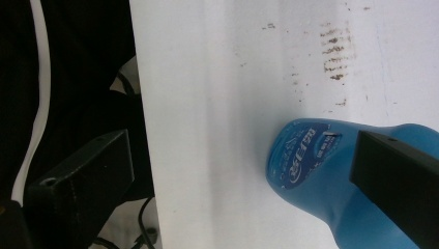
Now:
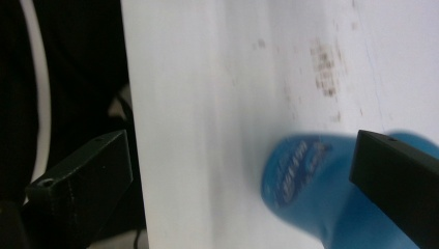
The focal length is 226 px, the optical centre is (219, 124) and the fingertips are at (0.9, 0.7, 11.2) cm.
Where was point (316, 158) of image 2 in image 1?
[324, 144]
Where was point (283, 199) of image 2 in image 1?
[289, 182]
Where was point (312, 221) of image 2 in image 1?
[319, 206]
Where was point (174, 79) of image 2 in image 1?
[181, 59]
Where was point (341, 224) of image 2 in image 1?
[349, 210]
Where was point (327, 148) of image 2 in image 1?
[336, 134]
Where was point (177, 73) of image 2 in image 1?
[184, 52]
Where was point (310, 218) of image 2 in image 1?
[317, 203]
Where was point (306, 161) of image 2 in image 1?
[314, 146]
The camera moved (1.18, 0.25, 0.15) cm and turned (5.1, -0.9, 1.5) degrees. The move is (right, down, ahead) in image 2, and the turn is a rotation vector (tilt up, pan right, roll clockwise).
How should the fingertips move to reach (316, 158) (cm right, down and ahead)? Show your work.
Match in image 1: (324, 144)
Lens distortion: small
Corrected for the turn = (324, 144) rotated by (-5.1, 0.9, -1.5) degrees = (330, 162)
Disparity in x = 330 − 316 = 14 px
Pixels from centre = 330 − 219 = 111 px
Depth = (focal length × move right − pixels from centre × move ahead) / disparity = (226 × 1.18 − 111 × 0.15) / 14 = (266.68 − 16.65) / 14 = 250.03 / 14 = 17.9 cm
Right of the camera = (x − centre x) × depth / focal length = (316 − 219) × 17.9 / 226 = 7.7 cm
Down from the camera = (y − centre y) × depth / focal length = (158 − 124) × 17.9 / 226 = 2.7 cm
Offset = (right, down, depth) − fingertips = (7.7, 2.7, 17.9) − (0.9, 0.7, 11.2) = (6.8, 2.0, 6.7) cm
Between the fingers? no
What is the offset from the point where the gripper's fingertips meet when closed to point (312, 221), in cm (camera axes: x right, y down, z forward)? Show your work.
Match in image 1: (319, 206)
Lens distortion: small
Corrected for the turn = (319, 206) rotated by (-5.1, 0.9, -1.5) degrees = (330, 227)
Disparity in x = 330 − 312 = 18 px
Pixels from centre = 330 − 219 = 111 px
Depth = (focal length × move right − pixels from centre × move ahead) / disparity = (226 × 1.18 − 111 × 0.15) / 18 = (266.68 − 16.65) / 18 = 250.03 / 18 = 13.9 cm
Right of the camera = (x − centre x) × depth / focal length = (312 − 219) × 13.9 / 226 = 5.7 cm
Down from the camera = (y − centre y) × depth / focal length = (221 − 124) × 13.9 / 226 = 6.0 cm
Offset = (right, down, depth) − fingertips = (5.7, 6.0, 13.9) − (0.9, 0.7, 11.2) = (4.8, 5.3, 2.7) cm
Between the fingers? no
